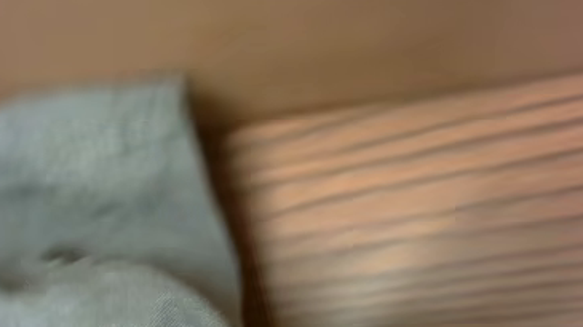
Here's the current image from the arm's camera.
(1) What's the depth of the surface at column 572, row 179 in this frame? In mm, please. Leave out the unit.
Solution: 176
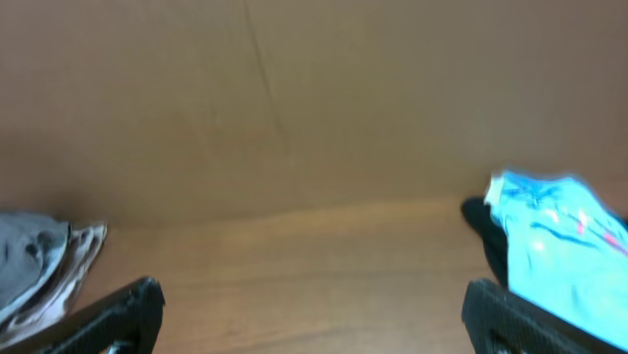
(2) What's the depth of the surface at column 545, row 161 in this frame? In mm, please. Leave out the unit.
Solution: 586
